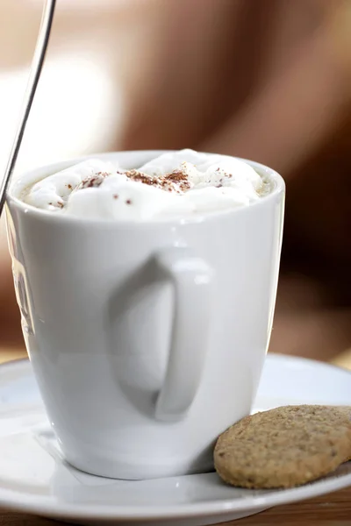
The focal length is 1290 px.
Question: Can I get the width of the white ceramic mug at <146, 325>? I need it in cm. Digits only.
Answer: 7.8

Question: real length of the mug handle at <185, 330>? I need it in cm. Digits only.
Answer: 5.1

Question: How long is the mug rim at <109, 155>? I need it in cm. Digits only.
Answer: 9.3

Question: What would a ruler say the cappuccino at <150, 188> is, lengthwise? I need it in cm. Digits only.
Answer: 7.9

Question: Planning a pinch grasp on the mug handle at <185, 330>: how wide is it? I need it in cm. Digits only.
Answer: 1.0

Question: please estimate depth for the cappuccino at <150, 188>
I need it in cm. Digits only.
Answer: 39.7

